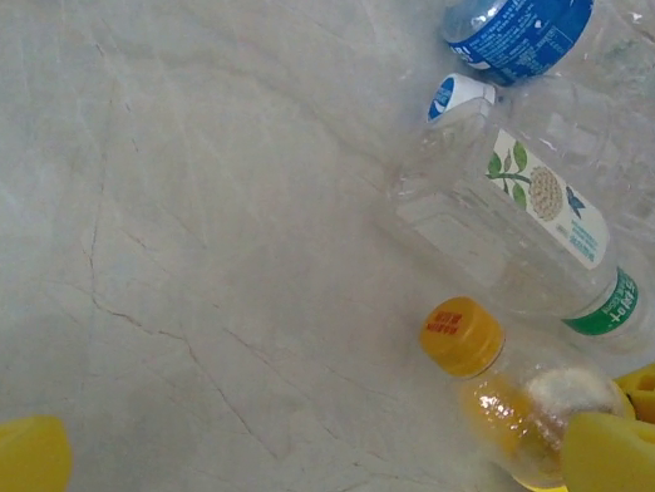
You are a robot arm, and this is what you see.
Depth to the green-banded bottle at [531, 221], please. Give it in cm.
20.5
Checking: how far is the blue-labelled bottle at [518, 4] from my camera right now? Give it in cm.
23.6
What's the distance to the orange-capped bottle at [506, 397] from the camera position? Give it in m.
0.208
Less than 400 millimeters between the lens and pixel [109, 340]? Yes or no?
Yes.
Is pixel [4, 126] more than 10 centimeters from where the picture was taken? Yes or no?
Yes.
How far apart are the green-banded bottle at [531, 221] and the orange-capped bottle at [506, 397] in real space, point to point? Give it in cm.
7.4
